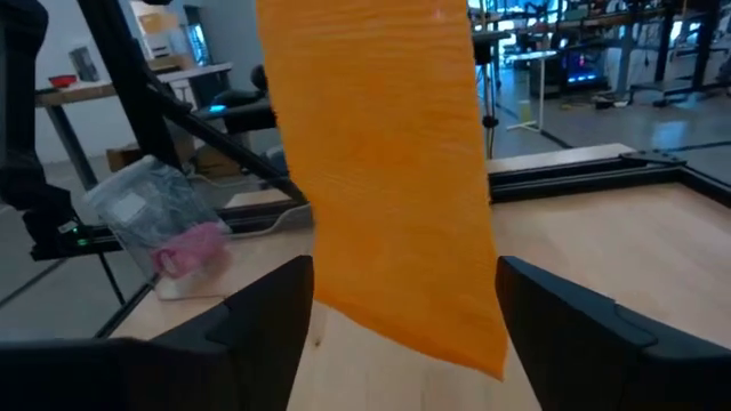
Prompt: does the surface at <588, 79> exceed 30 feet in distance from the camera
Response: no

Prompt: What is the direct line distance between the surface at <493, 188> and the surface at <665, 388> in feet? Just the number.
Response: 1.7

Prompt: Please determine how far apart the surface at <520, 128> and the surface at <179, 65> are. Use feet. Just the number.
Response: 9.5

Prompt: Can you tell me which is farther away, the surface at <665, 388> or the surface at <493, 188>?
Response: surface at <493, 188>

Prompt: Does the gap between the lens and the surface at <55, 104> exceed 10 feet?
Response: no

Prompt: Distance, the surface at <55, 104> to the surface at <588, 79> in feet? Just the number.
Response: 15.9

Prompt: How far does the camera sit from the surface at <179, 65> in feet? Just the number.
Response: 8.5

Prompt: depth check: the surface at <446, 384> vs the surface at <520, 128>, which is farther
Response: surface at <520, 128>

